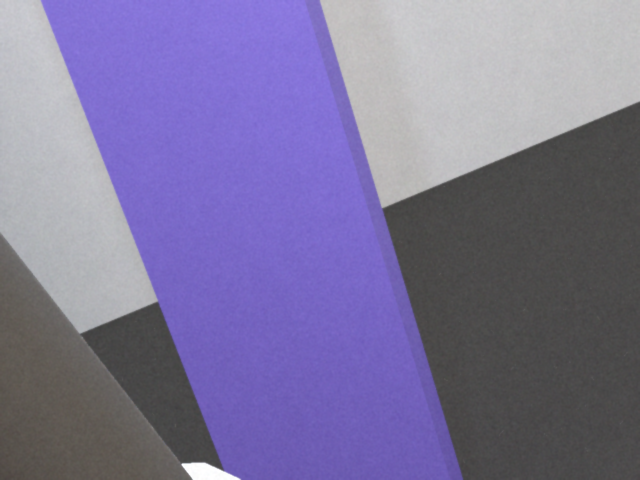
Of the spot at pixel (12, 437) and the spot at pixel (104, 350), the lower depth value goes to the spot at pixel (12, 437).
The range from the camera to the spot at pixel (20, 411) is 1.0 ft.
Given the spot at pixel (11, 233) and the spot at pixel (92, 430), the farther one from the lens is the spot at pixel (11, 233).
